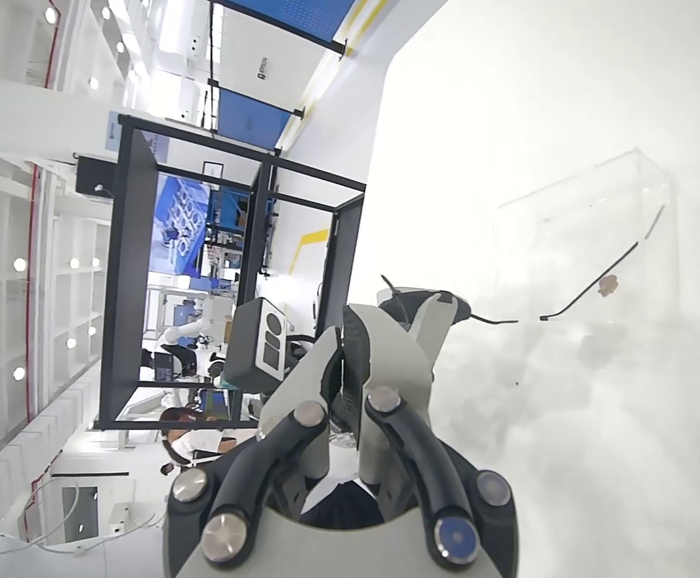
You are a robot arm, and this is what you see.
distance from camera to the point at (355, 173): 235 cm
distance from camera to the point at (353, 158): 241 cm
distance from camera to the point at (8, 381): 312 cm
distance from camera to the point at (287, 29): 287 cm
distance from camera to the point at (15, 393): 317 cm
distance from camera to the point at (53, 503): 310 cm
